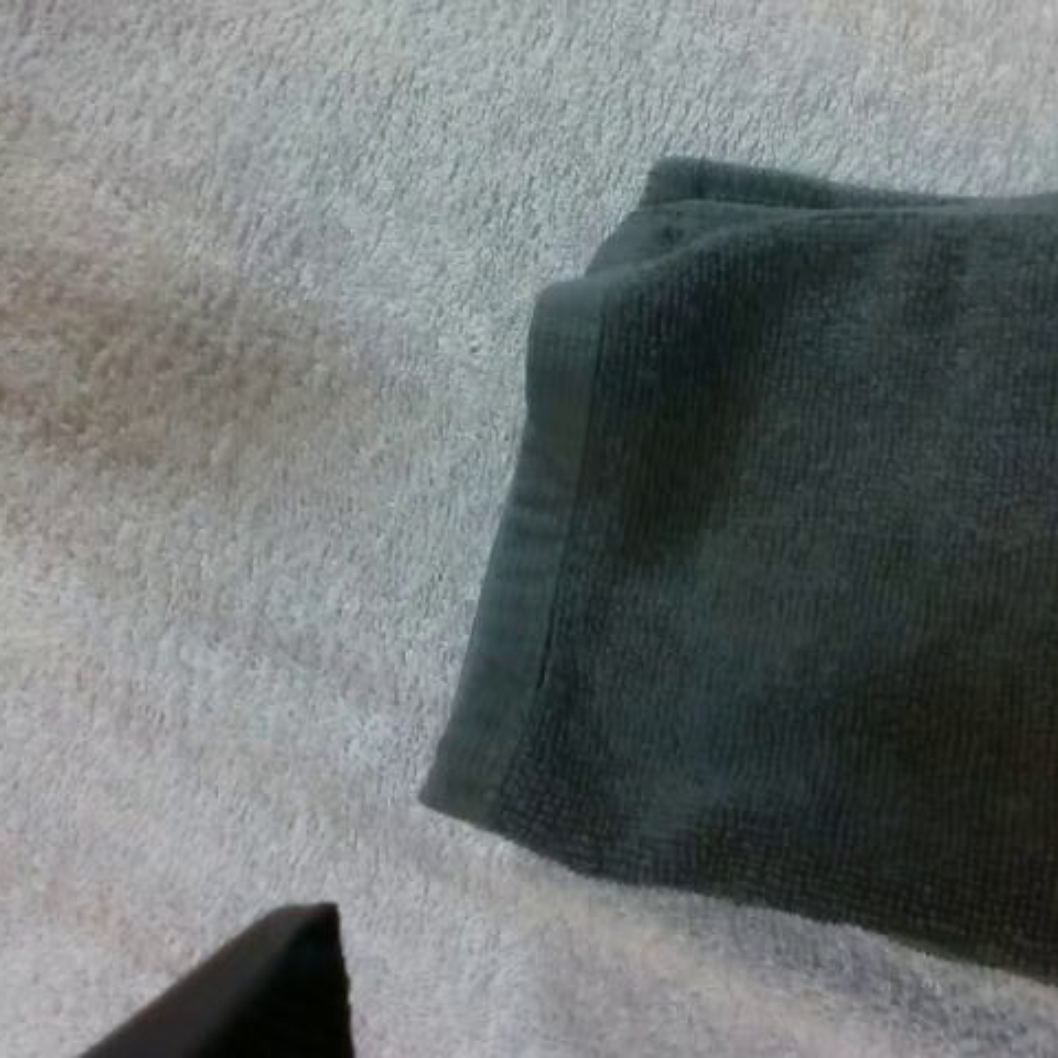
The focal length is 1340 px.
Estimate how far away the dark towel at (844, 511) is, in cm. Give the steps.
Physical span: about 15.6 cm
Edges: (794, 909), (885, 194)
Apparent span = sqrt((885 - 794)^2 + (909 - 194)^2) = 721 px
Distance = focal length * physical span / apparent span = 1340 * 15.6 / 721 = 29.0 cm
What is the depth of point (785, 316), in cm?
28.5
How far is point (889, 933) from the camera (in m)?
0.272
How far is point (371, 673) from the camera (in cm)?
32.4
